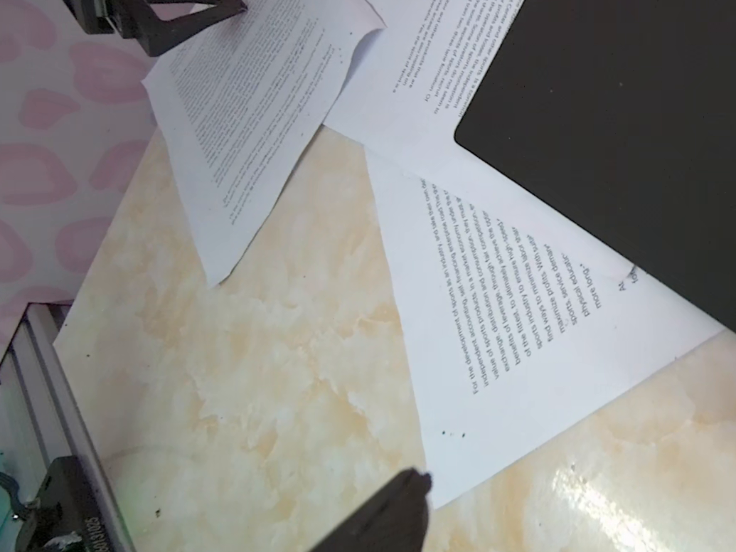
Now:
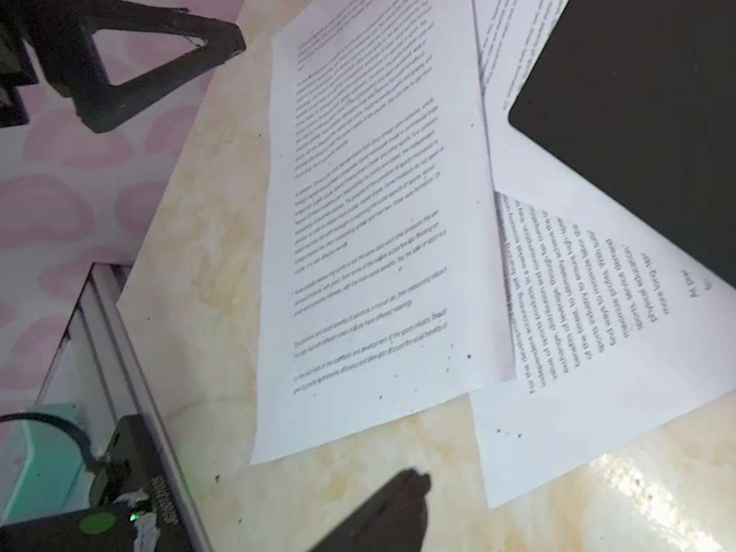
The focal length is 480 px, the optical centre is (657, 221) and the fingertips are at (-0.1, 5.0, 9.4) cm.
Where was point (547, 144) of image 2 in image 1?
[497, 164]
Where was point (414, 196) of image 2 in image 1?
[354, 211]
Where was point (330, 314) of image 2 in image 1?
[277, 334]
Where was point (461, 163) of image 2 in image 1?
[398, 177]
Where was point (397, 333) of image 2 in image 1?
[343, 348]
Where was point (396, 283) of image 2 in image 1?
[342, 299]
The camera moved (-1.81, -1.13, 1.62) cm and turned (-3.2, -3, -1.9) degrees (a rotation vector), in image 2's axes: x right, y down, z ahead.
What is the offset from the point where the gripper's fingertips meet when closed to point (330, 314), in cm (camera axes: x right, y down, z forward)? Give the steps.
Same point in image 1: (277, 334)
Lens distortion: small
With the camera's turn undone = (277, 334) rotated by (3.2, 3, 1.9) degrees = (317, 291)
Shift in y = 291 − 314 = -23 px
Pixels from centre = 291 − 221 = 70 px
Depth = (focal length × move down − pixels from centre × move ahead) ÷ shift = (480 × (-1.13) − 70 × 1.62) ÷ (-23) = (-542.4 − 113.4) ÷ (-23) = -655.8 ÷ (-23) = 28.5 cm
Right of the camera ≈ -19.5 cm
Down from the camera ≈ 5.1 cm
From the fingertips = (right, down, depth) − fingertips = (-19.5, 5.1, 28.5) − (-0.1, 5.0, 9.4) = (-19.4, 0.1, 19.1) cm
Between the fingers? no
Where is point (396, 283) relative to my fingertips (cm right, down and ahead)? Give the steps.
Same point in image 1: (342, 299)
Lens distortion: small
With the camera's turn undone = (342, 299) rotated by (3.2, 3, 1.9) degrees = (377, 260)
Shift in y = 260 − 283 = -23 px
Pixels from centre = 260 − 221 = 39 px
Depth = (focal length × move down − pixels from centre × move ahead) ÷ shift = (480 × (-1.13) − 39 × 1.62) ÷ (-23) = (-542.4 − 63.18) ÷ (-23) = -605.58 ÷ (-23) = 26.3 cm
Right of the camera ≈ -14.3 cm
Down from the camera ≈ 3.2 cm
From the fingertips = (right, down, depth) − fingertips = (-14.3, 3.2, 26.3) − (-0.1, 5.0, 9.4) = (-14.2, -1.8, 16.9) cm
Between the fingers? no
